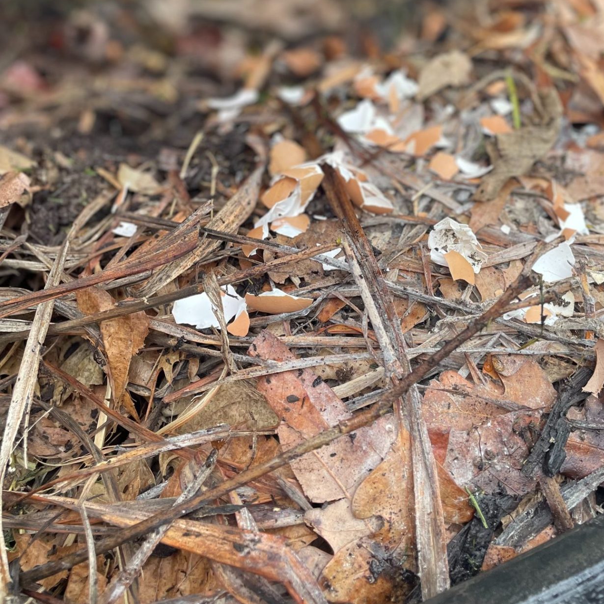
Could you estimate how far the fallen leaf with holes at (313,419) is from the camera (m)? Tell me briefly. The fallen leaf with holes at (313,419) has a depth from the camera of 0.338 m.
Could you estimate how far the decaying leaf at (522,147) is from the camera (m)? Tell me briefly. The decaying leaf at (522,147) has a depth from the camera of 0.423 m.
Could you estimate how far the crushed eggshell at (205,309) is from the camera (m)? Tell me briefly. The crushed eggshell at (205,309) has a depth from the camera of 0.361 m.
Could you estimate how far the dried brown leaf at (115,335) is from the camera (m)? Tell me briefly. The dried brown leaf at (115,335) has a depth from the camera of 0.355 m.
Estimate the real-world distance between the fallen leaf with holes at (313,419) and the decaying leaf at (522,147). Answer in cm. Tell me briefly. The fallen leaf with holes at (313,419) and the decaying leaf at (522,147) are 15.7 cm apart.
